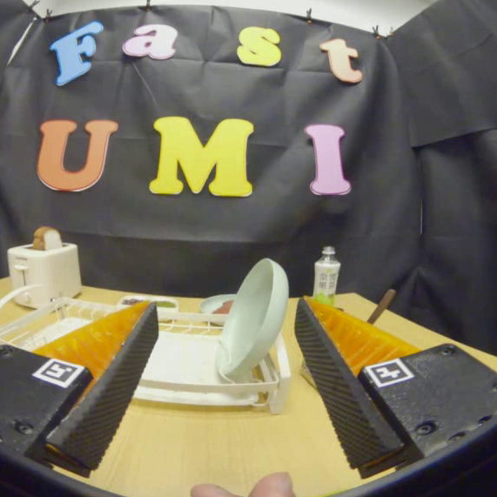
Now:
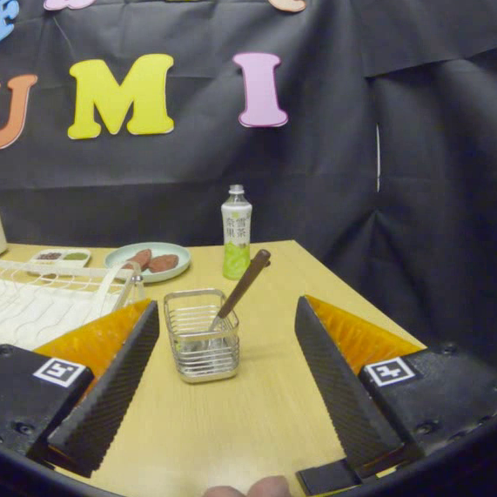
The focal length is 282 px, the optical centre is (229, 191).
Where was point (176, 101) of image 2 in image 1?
[255, 167]
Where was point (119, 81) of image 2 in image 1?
[203, 142]
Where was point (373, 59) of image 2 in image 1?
[419, 129]
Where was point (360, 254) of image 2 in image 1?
[404, 303]
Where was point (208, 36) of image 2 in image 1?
[282, 104]
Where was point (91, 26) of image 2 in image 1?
[174, 81]
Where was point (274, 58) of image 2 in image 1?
[339, 130]
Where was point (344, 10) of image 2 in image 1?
[393, 78]
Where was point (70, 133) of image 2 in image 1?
[152, 187]
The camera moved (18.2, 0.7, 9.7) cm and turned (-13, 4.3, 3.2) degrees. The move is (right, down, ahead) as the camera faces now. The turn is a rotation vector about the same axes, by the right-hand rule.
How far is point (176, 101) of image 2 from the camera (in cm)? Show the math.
Same point in image 1: (255, 167)
Lens distortion: too large to triangulate
Depth ≈ 86.9 cm
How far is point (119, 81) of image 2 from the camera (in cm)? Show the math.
Same point in image 1: (203, 142)
Lens distortion: too large to triangulate
Depth ≈ 82.2 cm
